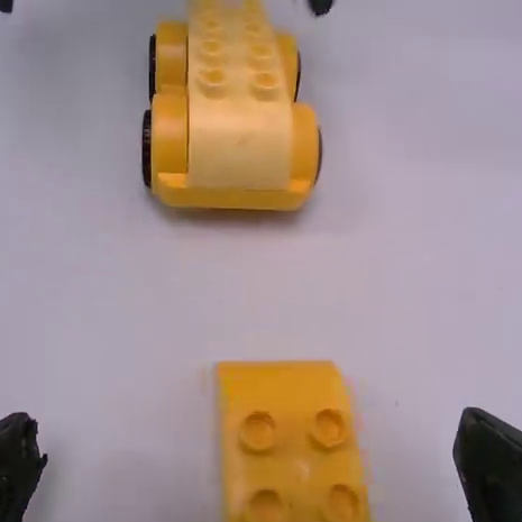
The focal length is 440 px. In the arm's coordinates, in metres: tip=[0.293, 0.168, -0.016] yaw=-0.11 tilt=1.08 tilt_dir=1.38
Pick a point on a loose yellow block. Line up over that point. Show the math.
Loose yellow block: pixel (293, 450)
Spot straight below the gripper: (245, 440)
Error right in the picture ≈ 0.011 m
Error up in the picture ≈ -0.002 m
Picture right, in the arm's axes = (cos(yaw), sin(yaw)) = (cos(-0.11), sin(-0.11)) = (0.994, -0.110)
Picture up, in the arm's axes = (-sin(yaw), cos(yaw)) = (0.110, 0.994)
Move = error right × picture right + error up × picture up = 0.011 × (0.994, -0.110) + (-0.002) × (0.110, 0.994) = (0.011, -0.003) m
New position = tip + move = (0.293, 0.168) + (0.011, -0.003) = (0.304, 0.165) m
Length of the move = √(0.011² + (-0.003)²) = 0.011 m
Lined up before the move (within 0.02 m)? 0.011 < 0.02, so yes
